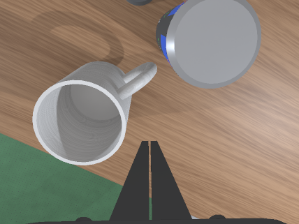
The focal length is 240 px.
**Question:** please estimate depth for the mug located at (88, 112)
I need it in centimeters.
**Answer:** 27.7 cm

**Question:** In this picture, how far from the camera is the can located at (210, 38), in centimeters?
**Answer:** 12.7 cm

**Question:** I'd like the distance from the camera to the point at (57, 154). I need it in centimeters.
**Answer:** 19.3 cm

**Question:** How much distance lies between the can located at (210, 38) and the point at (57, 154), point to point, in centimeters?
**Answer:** 14.6 cm

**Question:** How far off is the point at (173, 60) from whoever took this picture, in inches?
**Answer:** 5.2 in

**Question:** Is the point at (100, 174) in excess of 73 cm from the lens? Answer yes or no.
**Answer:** no

